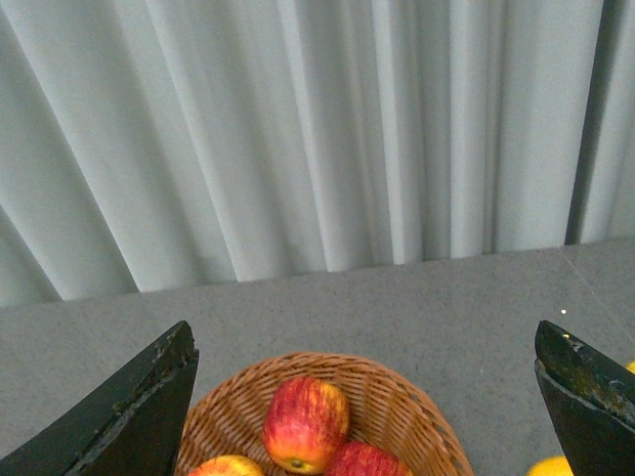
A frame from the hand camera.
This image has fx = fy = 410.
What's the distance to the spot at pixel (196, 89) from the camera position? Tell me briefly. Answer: It's 48.2 centimetres away.
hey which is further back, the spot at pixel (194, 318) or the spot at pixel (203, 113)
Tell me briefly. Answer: Probably the spot at pixel (194, 318).
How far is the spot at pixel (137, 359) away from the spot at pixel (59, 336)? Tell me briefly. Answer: Close to 61.2 centimetres.
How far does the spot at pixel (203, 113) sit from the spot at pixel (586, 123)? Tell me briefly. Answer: About 47.5 centimetres.
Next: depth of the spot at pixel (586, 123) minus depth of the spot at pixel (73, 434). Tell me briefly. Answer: The spot at pixel (586, 123) is farther by 44.5 centimetres.
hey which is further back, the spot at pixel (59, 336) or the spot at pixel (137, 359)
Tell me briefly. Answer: Probably the spot at pixel (59, 336).
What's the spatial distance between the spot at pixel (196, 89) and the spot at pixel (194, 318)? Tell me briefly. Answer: About 30.2 centimetres.
